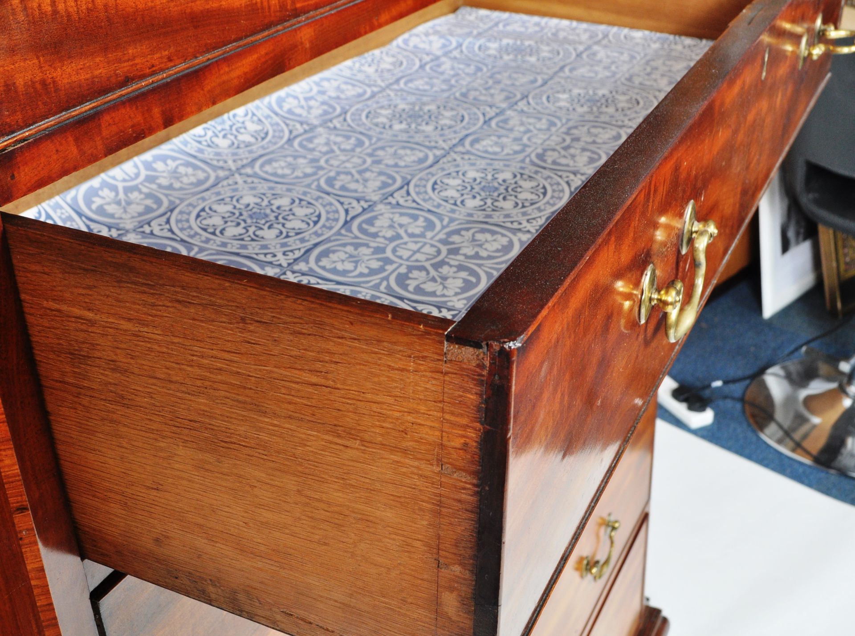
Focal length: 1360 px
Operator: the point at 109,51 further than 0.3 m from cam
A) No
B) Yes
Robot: B
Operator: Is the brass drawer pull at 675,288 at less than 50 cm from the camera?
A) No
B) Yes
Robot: A
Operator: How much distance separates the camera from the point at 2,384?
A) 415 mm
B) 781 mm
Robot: B
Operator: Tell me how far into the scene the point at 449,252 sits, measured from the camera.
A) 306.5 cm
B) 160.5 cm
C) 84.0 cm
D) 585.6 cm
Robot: C
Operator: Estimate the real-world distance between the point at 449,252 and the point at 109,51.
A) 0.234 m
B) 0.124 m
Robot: A
